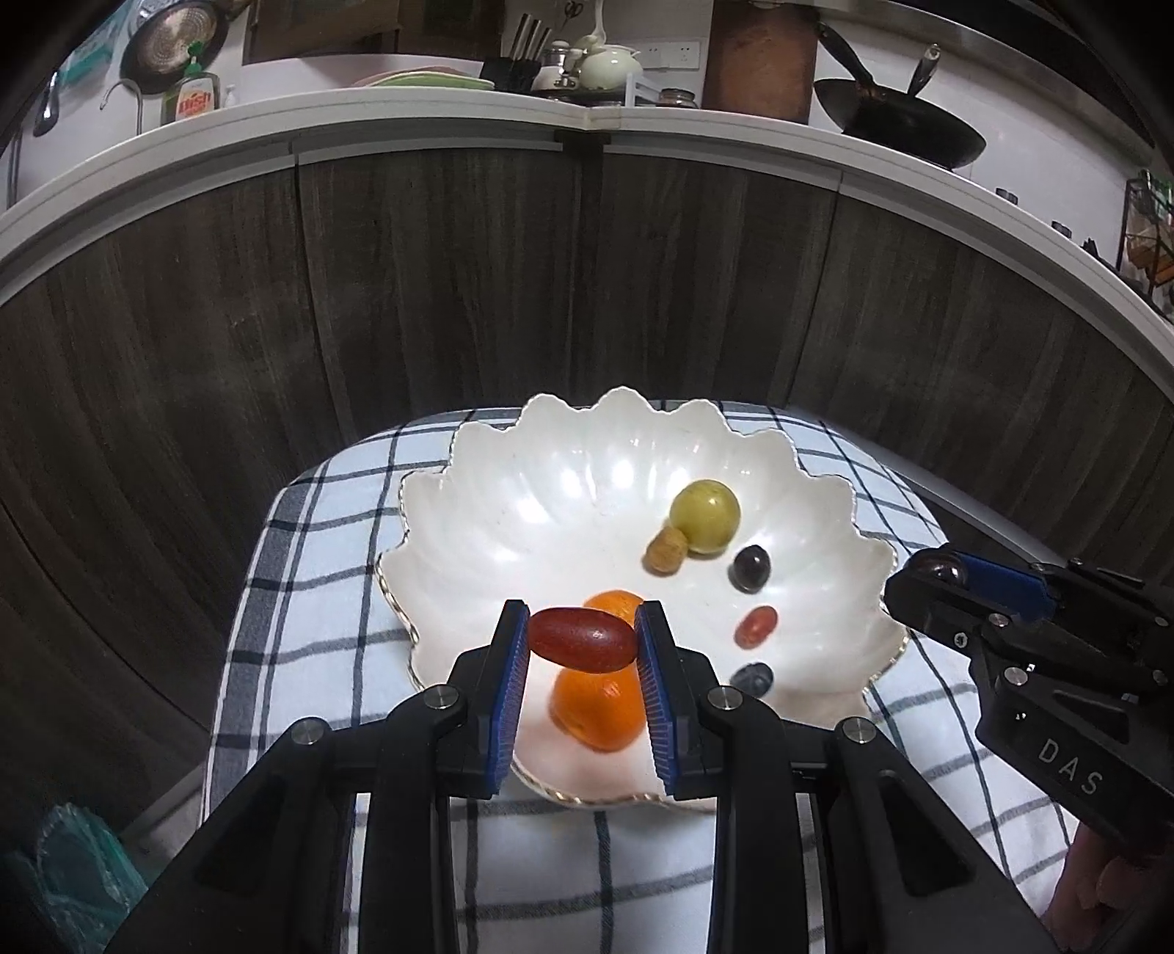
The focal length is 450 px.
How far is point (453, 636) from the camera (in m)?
0.208
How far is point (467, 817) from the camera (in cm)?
16.5
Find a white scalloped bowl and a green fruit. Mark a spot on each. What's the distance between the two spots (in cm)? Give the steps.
White scalloped bowl: at (544, 511), depth ≈ 30.5 cm
Green fruit: at (706, 511), depth ≈ 27.3 cm
Difference across the image ≈ 10.3 cm
Depth difference = 30.5 − 27.3 = 3.2 cm
Distance = √(difference across the image² + depth difference²) = √(10.3² + 3.2²) = 10.8 cm
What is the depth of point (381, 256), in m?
0.401
